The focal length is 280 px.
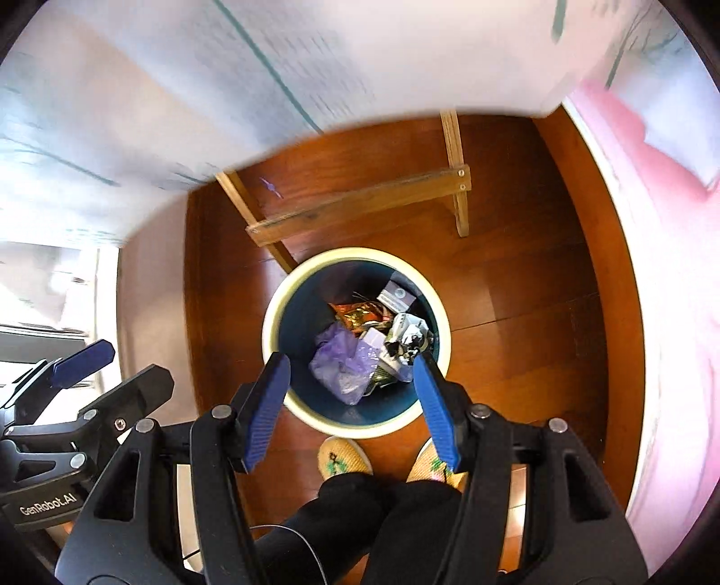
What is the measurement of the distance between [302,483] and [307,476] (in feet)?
0.112

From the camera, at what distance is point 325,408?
0.402 metres

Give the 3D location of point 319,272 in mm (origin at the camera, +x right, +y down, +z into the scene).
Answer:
(-49, -16, 399)

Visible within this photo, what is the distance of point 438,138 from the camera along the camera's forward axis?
639 millimetres

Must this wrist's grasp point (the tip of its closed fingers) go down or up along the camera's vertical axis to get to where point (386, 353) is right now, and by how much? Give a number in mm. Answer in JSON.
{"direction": "down", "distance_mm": 81}

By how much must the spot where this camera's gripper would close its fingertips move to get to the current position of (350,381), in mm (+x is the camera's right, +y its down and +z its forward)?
(-6, 128, 314)

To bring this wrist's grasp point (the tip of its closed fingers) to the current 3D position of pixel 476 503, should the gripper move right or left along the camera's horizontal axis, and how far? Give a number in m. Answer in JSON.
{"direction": "right", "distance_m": 0.027}

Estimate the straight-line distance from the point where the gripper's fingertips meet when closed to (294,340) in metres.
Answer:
0.315

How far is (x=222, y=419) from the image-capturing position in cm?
7.2

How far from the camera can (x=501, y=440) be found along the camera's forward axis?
62mm

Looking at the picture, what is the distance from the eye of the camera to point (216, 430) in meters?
0.066

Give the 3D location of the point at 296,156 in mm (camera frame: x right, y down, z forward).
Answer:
(-169, -376, 748)

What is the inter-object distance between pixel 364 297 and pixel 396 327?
3.13 inches

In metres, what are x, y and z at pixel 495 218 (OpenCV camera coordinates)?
(0.327, -0.150, 0.568)

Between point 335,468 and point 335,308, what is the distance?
0.394 m

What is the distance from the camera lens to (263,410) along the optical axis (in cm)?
8.7

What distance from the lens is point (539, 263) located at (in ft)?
1.721

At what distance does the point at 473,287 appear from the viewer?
0.563 metres

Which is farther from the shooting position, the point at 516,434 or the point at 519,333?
the point at 519,333

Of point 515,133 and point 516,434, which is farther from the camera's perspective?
point 515,133

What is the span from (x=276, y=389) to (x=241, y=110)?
118 mm

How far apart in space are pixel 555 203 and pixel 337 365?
0.628 metres

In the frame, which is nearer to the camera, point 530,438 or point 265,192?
point 530,438

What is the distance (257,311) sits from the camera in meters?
0.705

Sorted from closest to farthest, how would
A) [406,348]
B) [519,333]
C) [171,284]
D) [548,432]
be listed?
[548,432], [406,348], [519,333], [171,284]

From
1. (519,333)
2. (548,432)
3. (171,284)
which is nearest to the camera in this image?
(548,432)

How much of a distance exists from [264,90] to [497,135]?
73.2 cm
